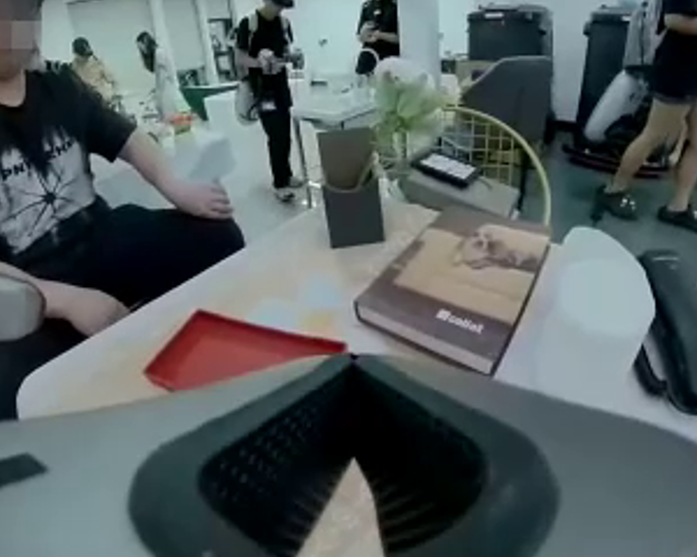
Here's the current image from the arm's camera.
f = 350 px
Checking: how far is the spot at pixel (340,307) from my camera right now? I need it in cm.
Maybe 43.0 cm.
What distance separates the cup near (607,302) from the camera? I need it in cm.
I'd say 23.9 cm.
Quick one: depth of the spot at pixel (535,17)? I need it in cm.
168.6 cm from the camera.
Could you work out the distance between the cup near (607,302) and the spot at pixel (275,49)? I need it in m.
About 2.135 m.
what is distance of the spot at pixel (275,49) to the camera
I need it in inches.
It's roughly 69.0 in from the lens.
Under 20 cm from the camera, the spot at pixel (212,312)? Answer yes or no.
No
